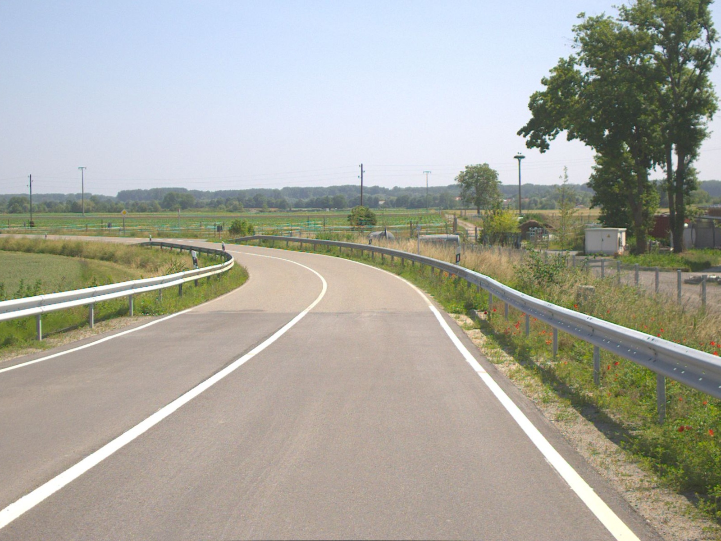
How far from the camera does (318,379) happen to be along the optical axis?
58.4 feet

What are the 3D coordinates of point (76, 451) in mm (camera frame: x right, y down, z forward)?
(-2095, 1326, 11351)

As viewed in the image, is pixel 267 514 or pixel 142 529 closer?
pixel 142 529

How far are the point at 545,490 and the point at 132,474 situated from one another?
8.97 ft

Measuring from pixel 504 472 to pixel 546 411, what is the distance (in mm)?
4219

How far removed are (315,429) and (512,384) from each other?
203 inches

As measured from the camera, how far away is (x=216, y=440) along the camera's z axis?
40.3 feet

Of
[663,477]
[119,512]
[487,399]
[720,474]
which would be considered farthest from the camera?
[487,399]

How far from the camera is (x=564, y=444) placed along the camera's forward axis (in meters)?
12.4

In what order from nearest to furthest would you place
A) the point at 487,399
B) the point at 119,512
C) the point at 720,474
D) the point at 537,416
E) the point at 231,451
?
the point at 119,512 < the point at 720,474 < the point at 231,451 < the point at 537,416 < the point at 487,399

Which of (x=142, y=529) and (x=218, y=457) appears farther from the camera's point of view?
(x=218, y=457)

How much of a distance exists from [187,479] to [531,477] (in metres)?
2.36

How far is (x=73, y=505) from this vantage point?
355 inches

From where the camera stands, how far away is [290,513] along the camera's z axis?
348 inches

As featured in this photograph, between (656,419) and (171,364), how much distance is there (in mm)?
7870

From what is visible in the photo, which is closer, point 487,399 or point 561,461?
point 561,461

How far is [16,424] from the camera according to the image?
13.3 metres

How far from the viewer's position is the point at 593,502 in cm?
957

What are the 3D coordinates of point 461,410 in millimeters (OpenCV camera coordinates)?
(959, 1328, 14734)

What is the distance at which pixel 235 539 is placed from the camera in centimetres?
805

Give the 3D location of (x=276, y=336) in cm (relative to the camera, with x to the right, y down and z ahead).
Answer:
(-139, 109, 2547)

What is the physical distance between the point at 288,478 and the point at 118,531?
209 centimetres

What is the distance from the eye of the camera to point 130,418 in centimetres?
1349
